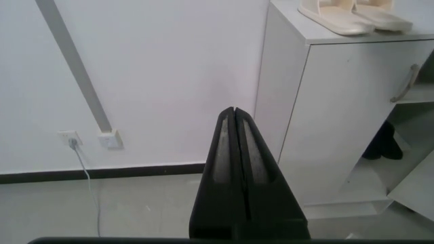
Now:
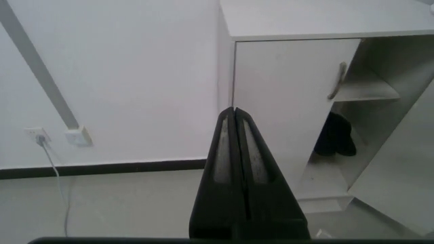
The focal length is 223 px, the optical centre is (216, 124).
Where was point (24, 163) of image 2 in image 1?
[55, 166]
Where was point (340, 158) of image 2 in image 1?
[376, 160]
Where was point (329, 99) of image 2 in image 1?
[391, 102]
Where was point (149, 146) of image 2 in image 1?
[180, 148]
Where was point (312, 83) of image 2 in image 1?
[378, 87]
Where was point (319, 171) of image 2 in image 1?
[355, 173]
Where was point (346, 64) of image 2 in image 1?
[418, 67]
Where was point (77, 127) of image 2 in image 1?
[110, 130]
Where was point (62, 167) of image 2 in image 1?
[93, 170]
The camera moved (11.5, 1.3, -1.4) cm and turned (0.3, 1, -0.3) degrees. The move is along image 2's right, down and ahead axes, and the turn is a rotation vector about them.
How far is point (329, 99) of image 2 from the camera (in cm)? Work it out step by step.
Match in image 1: (391, 102)
Lens distortion: small
With the camera's turn undone = (391, 102) rotated by (-0.3, -1, 0.3) degrees = (385, 104)
Disparity in x = 385 - 329 = 56 px
Pixels from centre = 385 - 216 = 169 px
Depth = (focal length · move right - pixels from centre · move ahead) / disparity = (223 · 11.5 - 169 · (-1.4)) / 56 = (2564.5 - (-236.6)) / 56 = 2801.1 / 56 = 50.0 cm
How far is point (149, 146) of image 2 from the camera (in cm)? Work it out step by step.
Match in image 1: (180, 148)
Lens distortion: small
With the camera's turn undone = (180, 148) rotated by (-0.3, -1, 0.3) degrees = (176, 149)
Disparity in x = 176 - 149 = 27 px
Pixels from centre = 176 - 216 = -40 px
Depth = (focal length · move right - pixels from centre · move ahead) / disparity = (223 · 11.5 - (-40) · (-1.4)) / 27 = (2564.5 - 56) / 27 = 2508.5 / 27 = 92.9 cm
